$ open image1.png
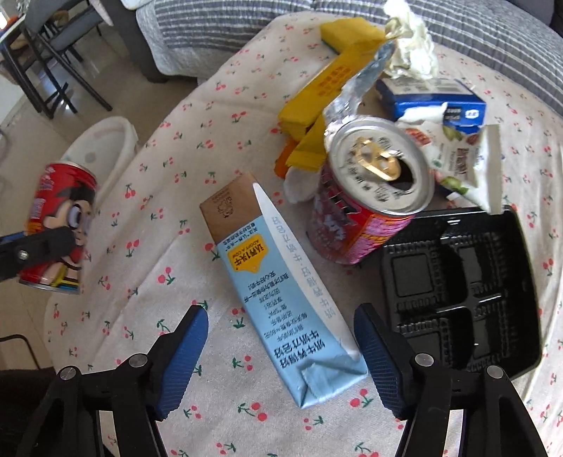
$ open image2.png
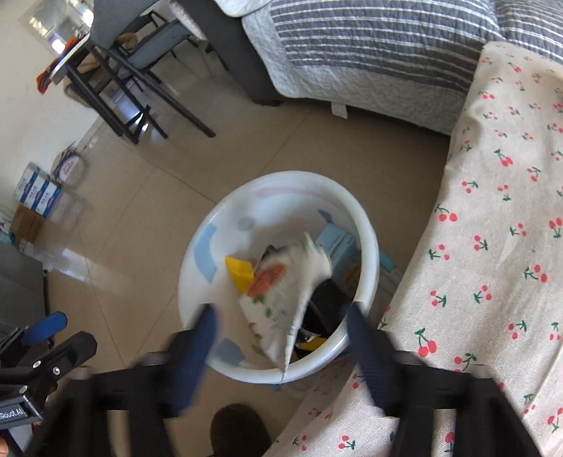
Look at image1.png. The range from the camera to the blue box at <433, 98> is 6.2 inches.
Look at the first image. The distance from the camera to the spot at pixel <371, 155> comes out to 3.7 inches.
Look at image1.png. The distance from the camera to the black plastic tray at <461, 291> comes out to 5.2 inches.
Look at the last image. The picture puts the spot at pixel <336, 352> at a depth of 5.8 inches.
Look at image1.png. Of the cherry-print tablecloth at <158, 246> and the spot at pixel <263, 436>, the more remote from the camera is the cherry-print tablecloth at <158, 246>.
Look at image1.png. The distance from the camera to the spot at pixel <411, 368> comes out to 2.7 inches.
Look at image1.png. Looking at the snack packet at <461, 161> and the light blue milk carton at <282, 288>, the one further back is the snack packet.
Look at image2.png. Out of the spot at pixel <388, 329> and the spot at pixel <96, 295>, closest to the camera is the spot at pixel <388, 329>.
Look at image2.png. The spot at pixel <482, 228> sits 5.1 inches from the camera.
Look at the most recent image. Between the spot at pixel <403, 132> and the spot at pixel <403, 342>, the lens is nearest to the spot at pixel <403, 342>.
